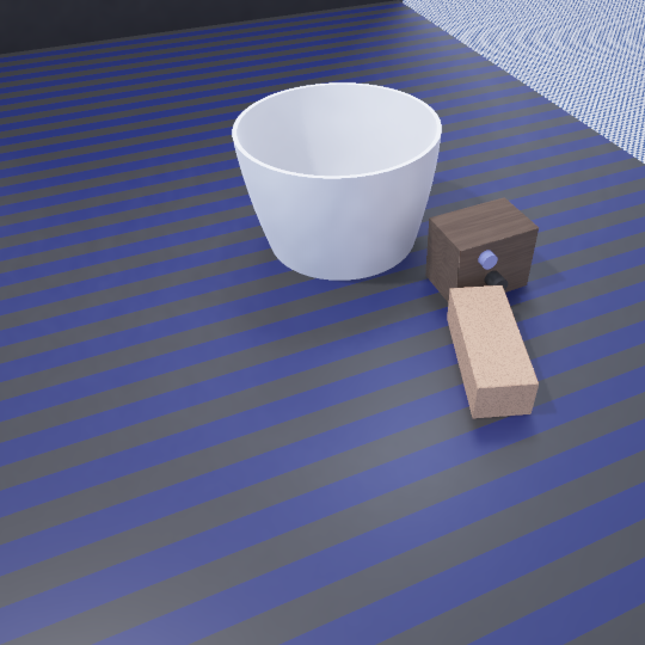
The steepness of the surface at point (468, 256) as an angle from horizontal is 89°.
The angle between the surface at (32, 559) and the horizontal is 0°.
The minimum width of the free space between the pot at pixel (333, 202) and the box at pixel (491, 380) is 94 mm.
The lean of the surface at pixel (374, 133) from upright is 8°.
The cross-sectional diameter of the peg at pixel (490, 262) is 17 mm.
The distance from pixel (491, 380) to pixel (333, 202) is 236 mm.
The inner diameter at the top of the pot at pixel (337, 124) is 220 mm.
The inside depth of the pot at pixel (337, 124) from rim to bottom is 144 mm.
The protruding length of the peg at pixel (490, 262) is 10 mm.
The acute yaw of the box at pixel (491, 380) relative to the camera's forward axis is 2°.
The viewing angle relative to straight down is 47°.
